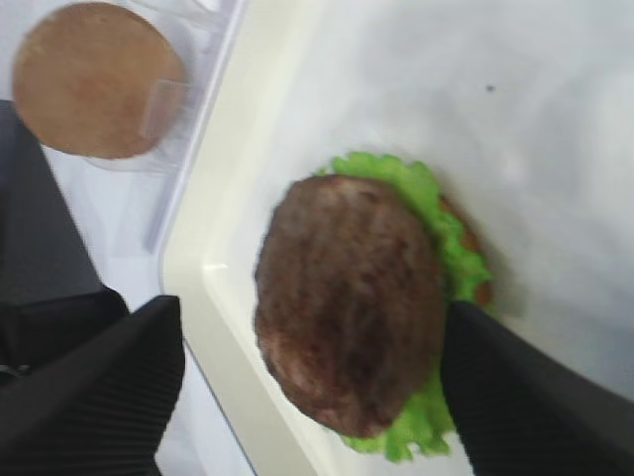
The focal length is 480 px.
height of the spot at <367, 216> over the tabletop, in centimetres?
3.7 cm
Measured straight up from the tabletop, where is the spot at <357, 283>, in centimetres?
4.2 cm
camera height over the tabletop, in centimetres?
15.5 cm
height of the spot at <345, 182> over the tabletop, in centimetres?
3.5 cm
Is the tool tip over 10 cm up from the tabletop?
no
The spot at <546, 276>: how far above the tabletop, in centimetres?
0.0 cm
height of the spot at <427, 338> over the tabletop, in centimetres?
2.8 cm
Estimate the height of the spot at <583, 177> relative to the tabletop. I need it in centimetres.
0.0 cm
